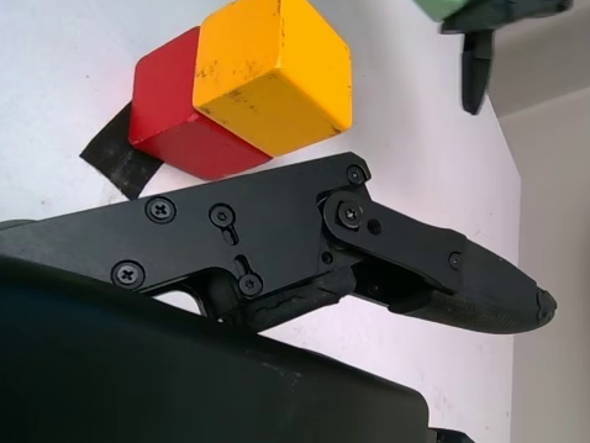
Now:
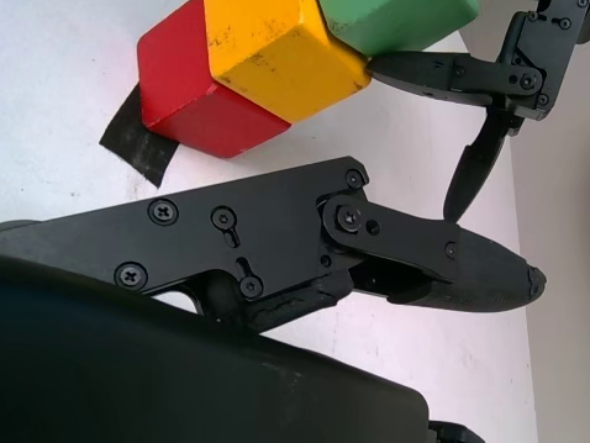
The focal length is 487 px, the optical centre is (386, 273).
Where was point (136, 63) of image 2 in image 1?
[132, 82]
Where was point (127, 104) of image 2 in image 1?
[115, 121]
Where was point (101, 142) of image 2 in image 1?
[82, 155]
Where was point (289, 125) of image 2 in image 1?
[270, 157]
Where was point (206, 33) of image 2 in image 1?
[195, 64]
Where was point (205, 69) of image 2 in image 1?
[189, 98]
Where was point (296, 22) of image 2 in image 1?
[273, 66]
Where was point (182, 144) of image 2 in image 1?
[165, 164]
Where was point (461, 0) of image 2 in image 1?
moved
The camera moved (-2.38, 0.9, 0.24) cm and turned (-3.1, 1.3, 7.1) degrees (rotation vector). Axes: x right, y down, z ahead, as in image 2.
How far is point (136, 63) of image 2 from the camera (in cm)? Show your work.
Match in image 1: (132, 82)
Lens distortion: small
With the camera's turn undone = (132, 82) rotated by (3.1, -1.3, -7.1) degrees = (88, 83)
Parallax in x = 88 - 136 = -48 px
Pixels from centre = 88 - 386 = -298 px
Depth = (focal length · move right - pixels from centre · move ahead) / parallax = (487 · (-2.38) - (-298) · 0.24) / (-48) = (-1159.06 - (-71.52)) / (-48) = -1087.54 / (-48) = 22.7 cm
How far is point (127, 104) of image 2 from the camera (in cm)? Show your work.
Match in image 1: (115, 121)
Lens distortion: small
With the camera's turn undone = (115, 121) rotated by (3.1, -1.3, -7.1) degrees = (77, 126)
Parallax in x = 77 - 127 = -50 px
Pixels from centre = 77 - 386 = -309 px
Depth = (focal length · move right - pixels from centre · move ahead) / parallax = (487 · (-2.38) - (-309) · 0.24) / (-50) = (-1159.06 - (-74.16)) / (-50) = -1084.9 / (-50) = 21.7 cm
